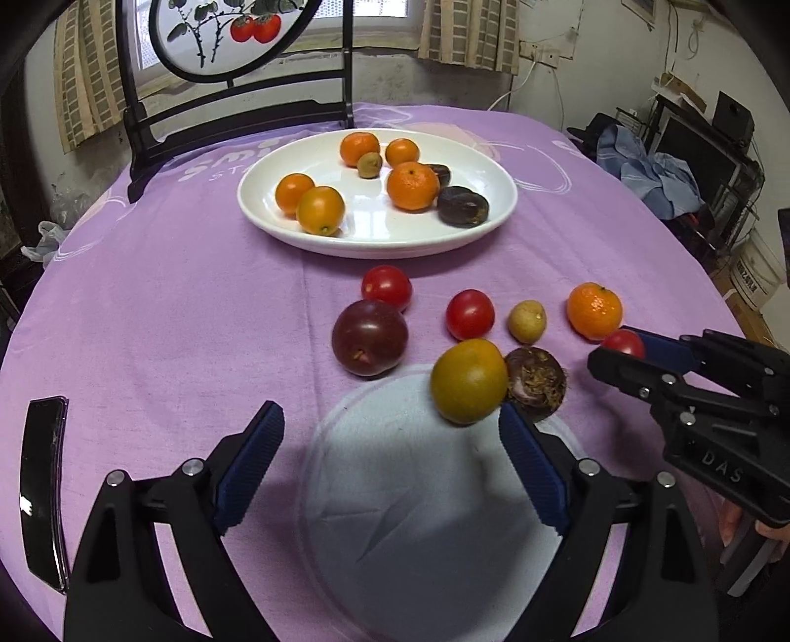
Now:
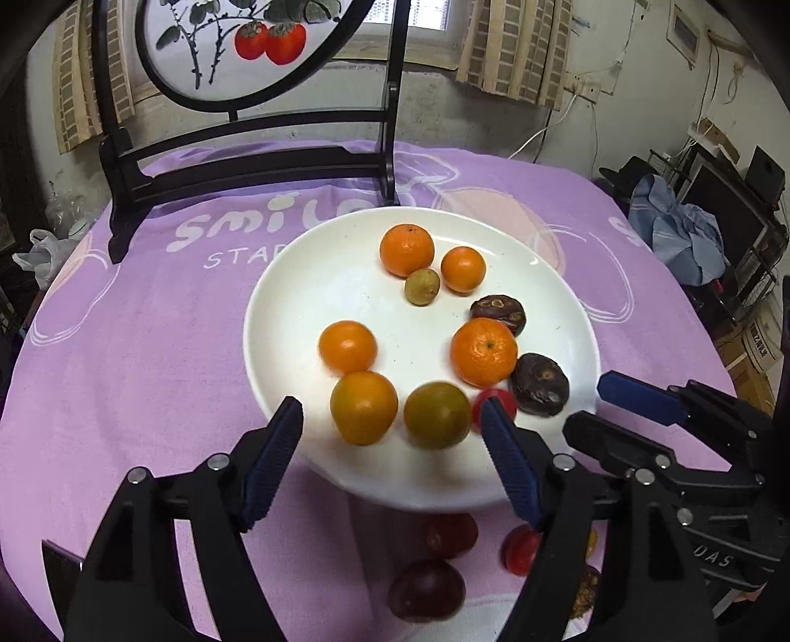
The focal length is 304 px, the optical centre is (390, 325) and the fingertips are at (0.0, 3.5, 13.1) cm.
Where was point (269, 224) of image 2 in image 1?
[259, 154]
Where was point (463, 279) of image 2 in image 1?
[401, 156]
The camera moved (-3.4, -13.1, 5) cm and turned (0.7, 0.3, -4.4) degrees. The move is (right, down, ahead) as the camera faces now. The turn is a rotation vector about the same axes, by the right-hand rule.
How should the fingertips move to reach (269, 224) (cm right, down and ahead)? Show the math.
In image 1: (259, 154)
Lens distortion: too large to triangulate
Estimated depth: about 28.1 cm
Right of the camera: about -12.3 cm
Down from the camera: about -10.3 cm
Offset = (right, down, depth) - fingertips = (-12.3, -10.3, 28.1) - (0.0, 3.5, 13.1) = (-12.3, -13.8, 15.0) cm
Between the fingers? no
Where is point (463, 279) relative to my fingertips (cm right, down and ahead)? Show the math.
In image 1: (401, 156)
Lens distortion: too large to triangulate
Estimated depth: about 23.0 cm
Right of the camera: about 5.7 cm
Down from the camera: about -3.6 cm
Offset = (right, down, depth) - fingertips = (5.7, -3.6, 23.0) - (0.0, 3.5, 13.1) = (5.7, -7.1, 9.9) cm
Between the fingers? no
